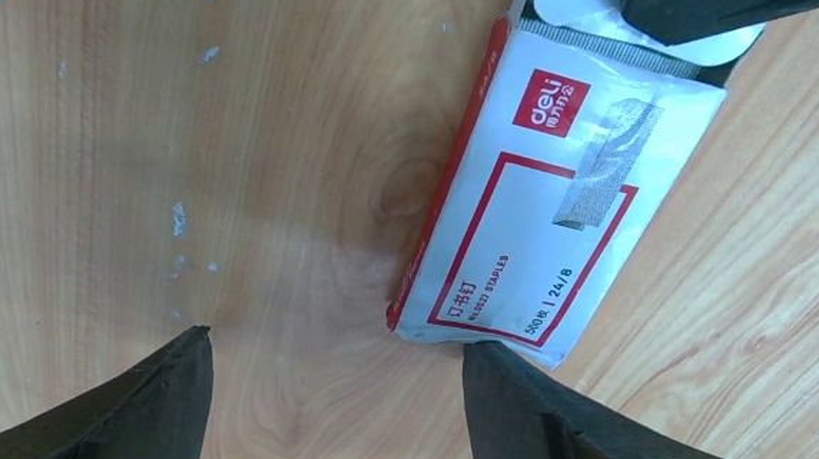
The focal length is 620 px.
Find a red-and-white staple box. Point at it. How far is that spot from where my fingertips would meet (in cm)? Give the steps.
Where the fingertips would meet: at (336, 340), depth: about 14.9 cm
Red-and-white staple box: at (547, 205), depth: about 11.5 cm
Ahead = object depth - fingertip depth = 11.5 - 14.9 = -3.4 cm
Right of the fingertips: about 4.0 cm
Down from the fingertips: about -2.9 cm
Total distance = sqrt(ahead^2 + right^2 + down^2) = sqrt((-3.4)^2 + 4.0^2 + (-2.9)^2) = 6.0 cm
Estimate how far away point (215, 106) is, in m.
0.121
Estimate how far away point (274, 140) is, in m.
0.124
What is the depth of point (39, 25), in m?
0.114
